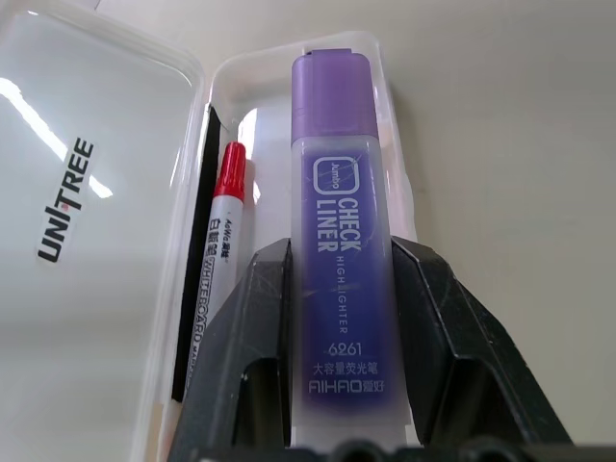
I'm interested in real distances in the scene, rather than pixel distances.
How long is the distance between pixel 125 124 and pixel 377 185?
12.8cm

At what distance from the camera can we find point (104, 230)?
5.67 inches

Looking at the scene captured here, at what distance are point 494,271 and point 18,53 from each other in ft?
0.669

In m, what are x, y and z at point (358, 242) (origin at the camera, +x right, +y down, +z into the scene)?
(0.012, 0.002, 0.084)

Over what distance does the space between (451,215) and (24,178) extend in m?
0.160

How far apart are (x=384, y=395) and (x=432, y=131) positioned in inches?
5.22

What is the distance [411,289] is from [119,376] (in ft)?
0.353

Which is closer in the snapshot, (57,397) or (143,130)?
(57,397)

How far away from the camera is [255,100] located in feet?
0.659

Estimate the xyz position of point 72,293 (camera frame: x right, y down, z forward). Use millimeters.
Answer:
(-80, 21, 130)

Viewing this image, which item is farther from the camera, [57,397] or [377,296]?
[57,397]

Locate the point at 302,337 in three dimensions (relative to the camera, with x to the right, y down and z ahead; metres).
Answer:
(-0.001, 0.022, 0.078)

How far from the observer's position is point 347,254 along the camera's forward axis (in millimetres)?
83

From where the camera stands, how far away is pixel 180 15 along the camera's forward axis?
259 mm

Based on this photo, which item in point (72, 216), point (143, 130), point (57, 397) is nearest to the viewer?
point (57, 397)

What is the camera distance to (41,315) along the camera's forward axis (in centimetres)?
12.2

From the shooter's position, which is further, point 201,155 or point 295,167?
point 201,155

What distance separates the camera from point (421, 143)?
17.0 cm

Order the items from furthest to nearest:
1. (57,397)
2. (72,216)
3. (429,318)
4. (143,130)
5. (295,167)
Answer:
(143,130) > (72,216) > (57,397) > (295,167) > (429,318)

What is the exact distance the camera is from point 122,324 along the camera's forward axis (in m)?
0.136

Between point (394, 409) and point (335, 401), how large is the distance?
11mm

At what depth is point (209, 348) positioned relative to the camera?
6.3cm

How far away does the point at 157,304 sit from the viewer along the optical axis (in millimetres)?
147
